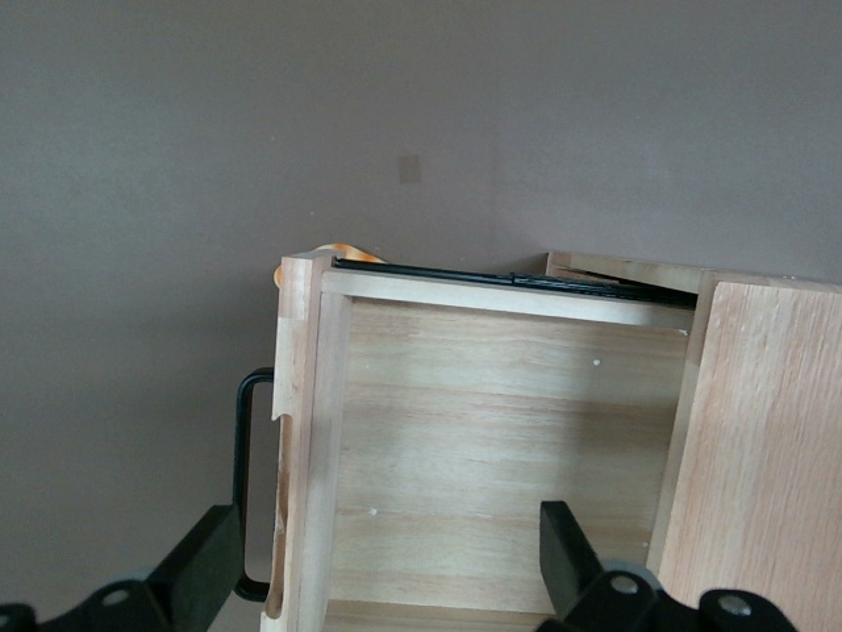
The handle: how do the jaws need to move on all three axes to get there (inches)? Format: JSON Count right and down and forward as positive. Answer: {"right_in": -4.3, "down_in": 6.4, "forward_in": 6.6}
